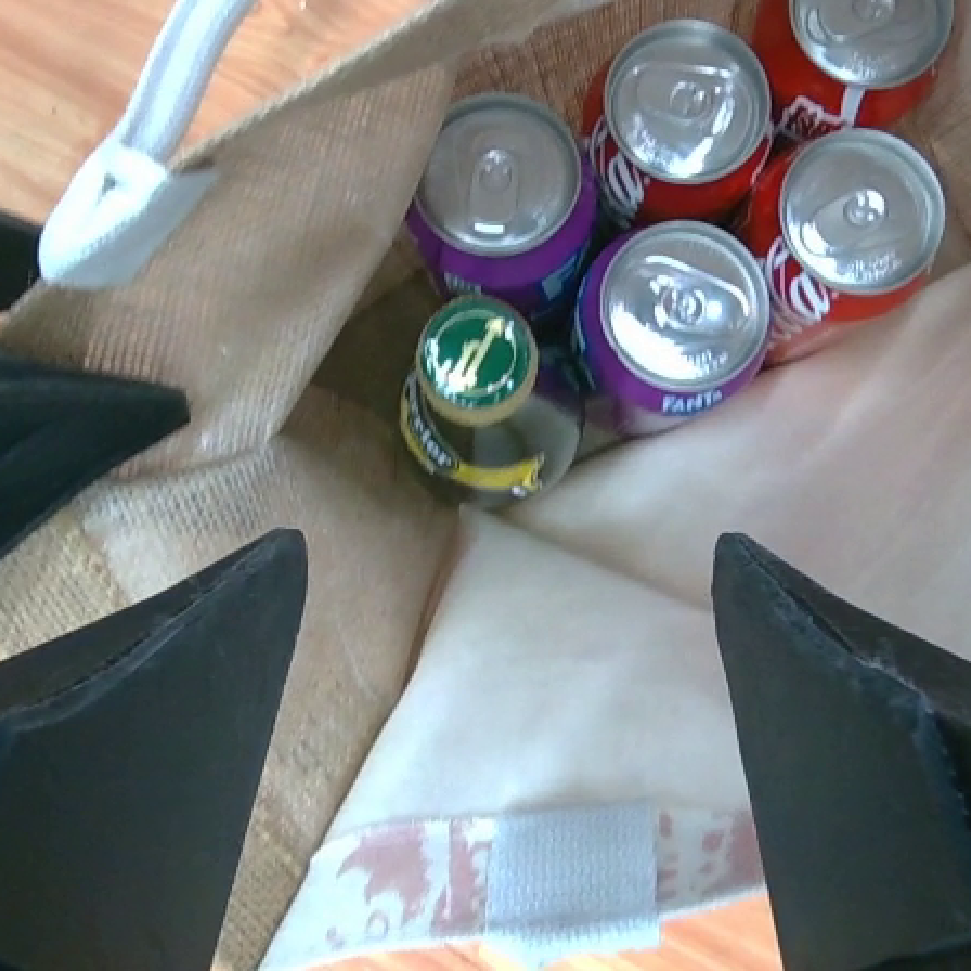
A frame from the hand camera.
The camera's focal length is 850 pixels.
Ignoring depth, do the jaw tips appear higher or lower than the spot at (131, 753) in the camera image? Higher.
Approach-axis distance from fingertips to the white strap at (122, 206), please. 6 cm.
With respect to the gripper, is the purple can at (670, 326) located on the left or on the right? Right.
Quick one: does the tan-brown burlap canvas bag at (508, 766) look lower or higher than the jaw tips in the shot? Lower.
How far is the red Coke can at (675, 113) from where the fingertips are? 18 cm.
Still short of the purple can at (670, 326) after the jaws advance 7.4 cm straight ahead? Yes.
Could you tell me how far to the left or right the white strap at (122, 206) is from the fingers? Left 8 cm.
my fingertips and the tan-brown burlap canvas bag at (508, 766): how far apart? 10 cm.
